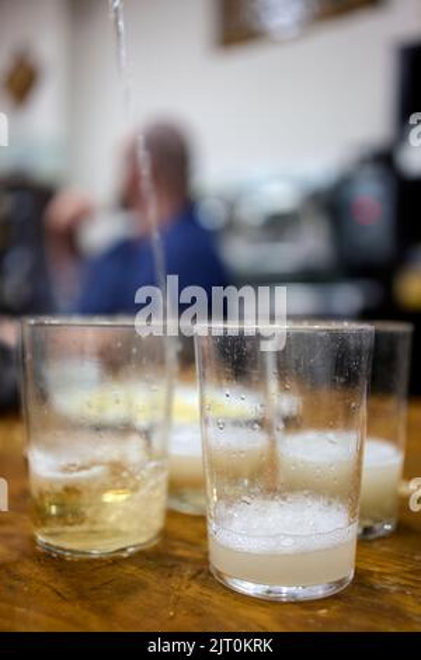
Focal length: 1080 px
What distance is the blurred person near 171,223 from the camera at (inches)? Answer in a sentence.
The camera sees the blurred person near 171,223 at a depth of 133.9in.
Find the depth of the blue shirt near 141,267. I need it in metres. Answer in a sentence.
The blue shirt near 141,267 lies at roughly 3.384m from the camera.
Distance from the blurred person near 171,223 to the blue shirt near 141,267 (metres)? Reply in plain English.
Straight-line distance, the blue shirt near 141,267 to the blurred person near 171,223: 0.169m.
